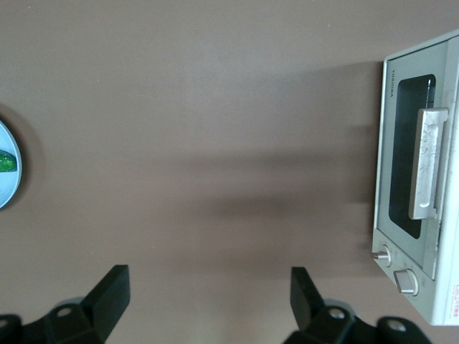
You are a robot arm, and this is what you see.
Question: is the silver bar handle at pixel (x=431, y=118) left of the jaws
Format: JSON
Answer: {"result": false}

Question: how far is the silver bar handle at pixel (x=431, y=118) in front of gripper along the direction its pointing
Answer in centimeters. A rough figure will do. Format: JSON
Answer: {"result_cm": 17}

